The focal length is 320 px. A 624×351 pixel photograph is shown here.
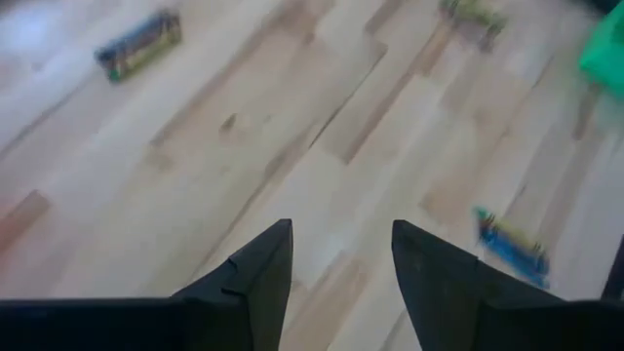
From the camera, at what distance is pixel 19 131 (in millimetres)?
301

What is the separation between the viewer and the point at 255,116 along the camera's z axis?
343mm

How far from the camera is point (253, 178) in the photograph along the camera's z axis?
0.325 meters

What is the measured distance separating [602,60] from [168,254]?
1.859ft

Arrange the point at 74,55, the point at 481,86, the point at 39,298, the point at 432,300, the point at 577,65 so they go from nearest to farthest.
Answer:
the point at 432,300, the point at 39,298, the point at 74,55, the point at 481,86, the point at 577,65

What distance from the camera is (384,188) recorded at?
34.5 centimetres

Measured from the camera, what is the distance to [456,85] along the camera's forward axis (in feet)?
1.299

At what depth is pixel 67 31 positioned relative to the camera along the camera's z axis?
0.332m

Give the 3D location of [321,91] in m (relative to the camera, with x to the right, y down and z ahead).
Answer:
(0.007, -0.101, 0.363)

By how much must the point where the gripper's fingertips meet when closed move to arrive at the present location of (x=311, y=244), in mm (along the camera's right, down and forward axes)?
(-13, 47, 208)

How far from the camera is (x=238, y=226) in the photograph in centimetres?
31.1

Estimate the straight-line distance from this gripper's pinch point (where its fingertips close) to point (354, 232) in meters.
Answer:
0.223

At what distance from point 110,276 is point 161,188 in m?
0.090

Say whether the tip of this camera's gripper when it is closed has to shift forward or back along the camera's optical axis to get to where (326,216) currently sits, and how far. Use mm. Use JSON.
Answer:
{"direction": "forward", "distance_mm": 218}

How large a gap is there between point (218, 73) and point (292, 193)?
15.7 centimetres

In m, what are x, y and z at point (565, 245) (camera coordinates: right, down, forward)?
(0.292, 0.077, 0.363)

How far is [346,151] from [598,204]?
322 mm

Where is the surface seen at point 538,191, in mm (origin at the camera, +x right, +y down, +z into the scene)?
(269, 15, 376)

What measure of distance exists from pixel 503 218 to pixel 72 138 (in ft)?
1.525

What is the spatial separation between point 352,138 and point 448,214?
0.445ft

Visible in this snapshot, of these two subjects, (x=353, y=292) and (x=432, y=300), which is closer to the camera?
(x=432, y=300)

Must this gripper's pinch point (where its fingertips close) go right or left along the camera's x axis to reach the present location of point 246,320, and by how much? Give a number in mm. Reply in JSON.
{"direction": "left", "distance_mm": 23}

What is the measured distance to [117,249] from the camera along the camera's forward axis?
289 mm

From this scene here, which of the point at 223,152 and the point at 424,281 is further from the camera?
the point at 223,152

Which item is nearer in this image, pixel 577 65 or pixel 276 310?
pixel 276 310

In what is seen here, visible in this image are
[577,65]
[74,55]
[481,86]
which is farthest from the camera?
[577,65]

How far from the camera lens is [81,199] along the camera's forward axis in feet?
0.967
